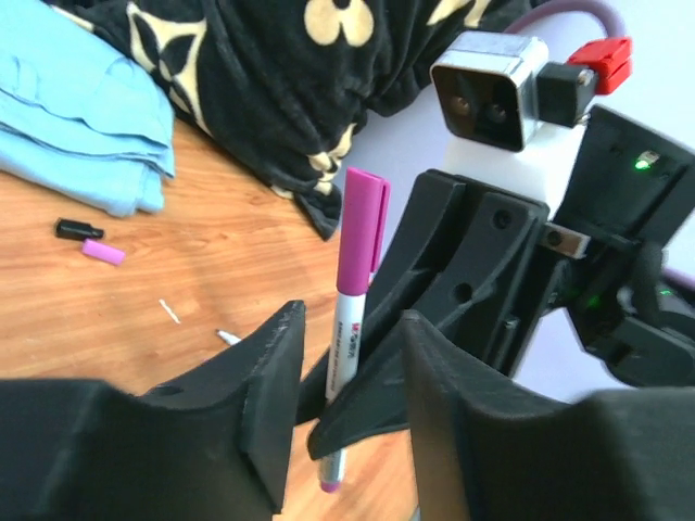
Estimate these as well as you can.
I need the actual distance from the surface at x=32, y=234 to the surface at x=26, y=253, not the on-screen one.
1.9cm
The surface at x=235, y=47 or the surface at x=26, y=253, farther from camera?
A. the surface at x=26, y=253
B. the surface at x=235, y=47
B. the surface at x=235, y=47
please estimate depth for the surface at x=32, y=234
A. 9.5cm
B. 32.1cm
C. 59.0cm
D. 17.4cm
B. 32.1cm
